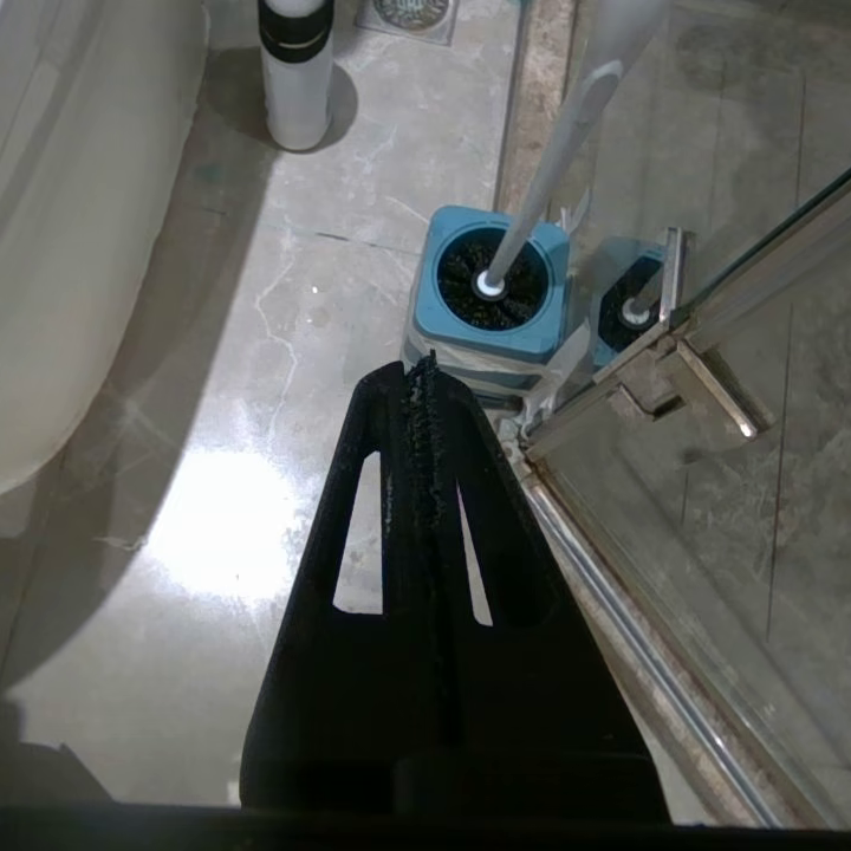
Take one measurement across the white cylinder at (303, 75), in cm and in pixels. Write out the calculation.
Physical size ≈ 5.8 cm
Opposite edges: (264, 75), (331, 75)
Size in pixels = 331 − 264 = 67 px
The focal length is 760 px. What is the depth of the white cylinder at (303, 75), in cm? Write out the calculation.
Depth = focal length × physical size ÷ size in pixels = 760 × 5.8 ÷ 67 = 65.8 cm
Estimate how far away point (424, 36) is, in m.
0.79
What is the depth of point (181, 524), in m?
0.65
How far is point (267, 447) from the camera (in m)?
0.67
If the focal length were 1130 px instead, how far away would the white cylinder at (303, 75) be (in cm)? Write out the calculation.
Depth = focal length × physical size ÷ size in pixels = 1130 × 5.8 ÷ 67 = 97.8 cm
